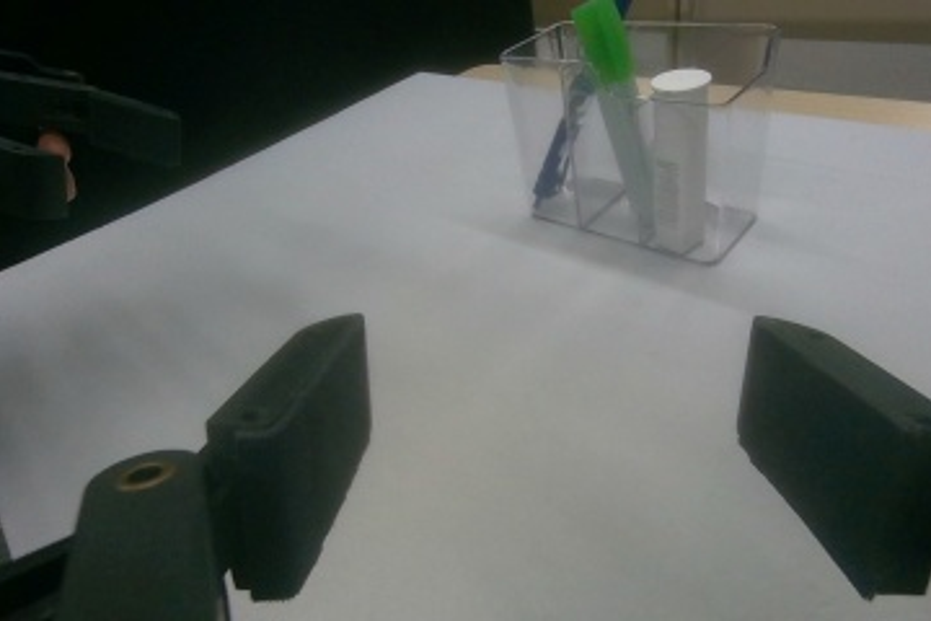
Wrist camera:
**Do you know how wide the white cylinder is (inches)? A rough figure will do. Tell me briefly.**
Maybe 1 inch.

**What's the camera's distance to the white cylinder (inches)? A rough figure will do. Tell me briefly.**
10 inches or so.

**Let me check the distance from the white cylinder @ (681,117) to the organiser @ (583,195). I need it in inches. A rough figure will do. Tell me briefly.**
Just about 3 inches.

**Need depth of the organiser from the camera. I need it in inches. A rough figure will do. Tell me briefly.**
That's 13 inches.

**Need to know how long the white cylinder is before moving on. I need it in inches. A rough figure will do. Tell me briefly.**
Probably 4 inches.

